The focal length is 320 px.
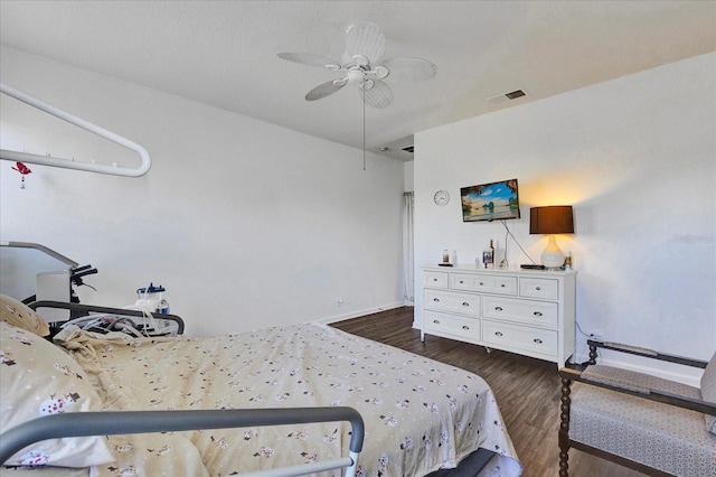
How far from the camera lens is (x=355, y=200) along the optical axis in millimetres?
5504

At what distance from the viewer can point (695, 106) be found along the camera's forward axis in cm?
287

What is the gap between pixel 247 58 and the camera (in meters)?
2.82

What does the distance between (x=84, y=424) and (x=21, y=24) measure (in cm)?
324

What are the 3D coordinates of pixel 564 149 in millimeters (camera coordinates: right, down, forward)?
(2255, -972, 3539)

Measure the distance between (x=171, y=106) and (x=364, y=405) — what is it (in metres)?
3.68

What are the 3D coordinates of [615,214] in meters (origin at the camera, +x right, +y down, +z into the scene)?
(2.57, -0.24, 3.23)

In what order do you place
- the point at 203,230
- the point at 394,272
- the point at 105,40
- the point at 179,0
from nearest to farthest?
1. the point at 179,0
2. the point at 105,40
3. the point at 203,230
4. the point at 394,272

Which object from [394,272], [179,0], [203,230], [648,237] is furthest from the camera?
[394,272]

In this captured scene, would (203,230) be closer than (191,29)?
No

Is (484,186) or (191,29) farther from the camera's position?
(484,186)

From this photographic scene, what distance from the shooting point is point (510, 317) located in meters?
3.41

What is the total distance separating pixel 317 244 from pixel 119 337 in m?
3.07

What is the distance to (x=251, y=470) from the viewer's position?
39.9 inches

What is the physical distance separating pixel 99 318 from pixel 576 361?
14.2ft

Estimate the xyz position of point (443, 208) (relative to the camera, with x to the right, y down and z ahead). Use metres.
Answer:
(1.20, -0.42, 4.54)

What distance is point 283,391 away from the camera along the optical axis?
1513 millimetres

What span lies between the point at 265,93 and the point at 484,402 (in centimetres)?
345

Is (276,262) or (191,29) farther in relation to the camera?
(276,262)

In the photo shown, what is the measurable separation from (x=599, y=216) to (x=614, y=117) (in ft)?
3.28

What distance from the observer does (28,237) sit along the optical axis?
2.72m

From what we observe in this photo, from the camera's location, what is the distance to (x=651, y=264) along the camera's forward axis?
3.04 m

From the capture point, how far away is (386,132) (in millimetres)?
4766
